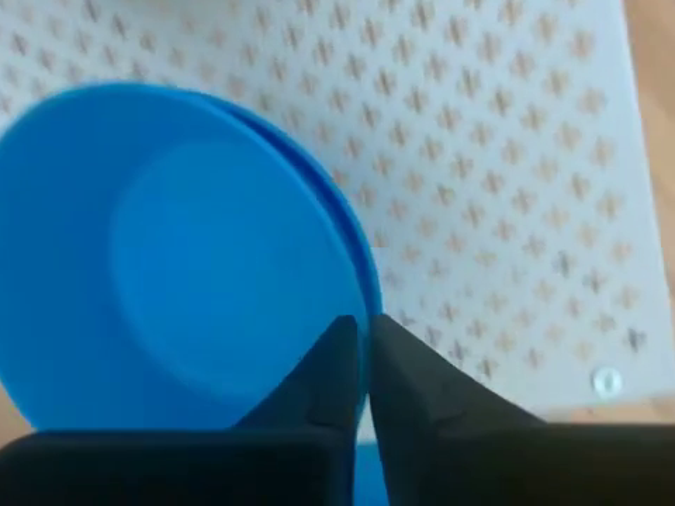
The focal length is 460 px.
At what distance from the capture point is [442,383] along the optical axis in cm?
7.0

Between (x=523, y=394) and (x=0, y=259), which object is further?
(x=523, y=394)

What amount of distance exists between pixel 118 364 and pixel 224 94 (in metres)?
0.098

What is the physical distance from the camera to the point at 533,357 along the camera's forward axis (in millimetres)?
162

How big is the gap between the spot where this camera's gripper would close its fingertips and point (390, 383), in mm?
31

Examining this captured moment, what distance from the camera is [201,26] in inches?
5.82

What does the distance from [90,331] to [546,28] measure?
169 mm

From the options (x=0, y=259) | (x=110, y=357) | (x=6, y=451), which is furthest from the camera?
(x=110, y=357)

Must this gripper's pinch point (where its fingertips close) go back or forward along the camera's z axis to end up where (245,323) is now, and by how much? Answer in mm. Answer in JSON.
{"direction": "forward", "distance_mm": 41}

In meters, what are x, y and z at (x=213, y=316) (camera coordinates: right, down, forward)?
(-0.042, 0.022, 0.152)

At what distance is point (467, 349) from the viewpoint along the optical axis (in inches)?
6.50

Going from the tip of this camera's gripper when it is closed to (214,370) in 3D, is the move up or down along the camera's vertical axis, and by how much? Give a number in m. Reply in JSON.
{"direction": "down", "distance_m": 0.021}

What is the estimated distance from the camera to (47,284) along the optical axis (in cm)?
13.8

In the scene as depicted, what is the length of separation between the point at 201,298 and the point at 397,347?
0.088m

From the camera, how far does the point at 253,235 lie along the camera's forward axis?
0.144m

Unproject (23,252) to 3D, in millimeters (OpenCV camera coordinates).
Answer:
(-94, 0, 131)

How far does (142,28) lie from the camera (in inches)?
5.93

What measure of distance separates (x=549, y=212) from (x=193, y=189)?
114mm

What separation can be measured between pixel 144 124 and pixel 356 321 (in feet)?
0.276

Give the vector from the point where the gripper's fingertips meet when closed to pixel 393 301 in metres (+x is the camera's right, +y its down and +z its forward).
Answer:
(0.014, -0.002, 0.055)

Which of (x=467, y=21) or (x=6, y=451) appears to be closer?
(x=6, y=451)

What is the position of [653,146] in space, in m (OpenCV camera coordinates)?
(0.176, -0.059, 0.258)

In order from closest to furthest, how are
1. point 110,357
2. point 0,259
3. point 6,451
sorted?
point 6,451 → point 0,259 → point 110,357

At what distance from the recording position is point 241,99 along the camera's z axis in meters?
0.153

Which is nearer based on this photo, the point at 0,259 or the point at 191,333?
the point at 0,259

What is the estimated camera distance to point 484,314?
16.1 cm

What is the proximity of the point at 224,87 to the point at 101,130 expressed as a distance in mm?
45
